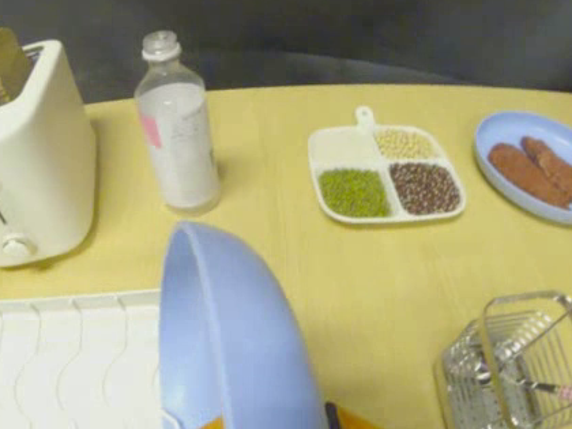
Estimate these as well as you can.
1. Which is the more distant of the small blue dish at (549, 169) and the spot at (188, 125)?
small blue dish at (549, 169)
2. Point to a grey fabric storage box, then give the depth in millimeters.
not in the image
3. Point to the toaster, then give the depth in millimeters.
(7, 153), 307 mm
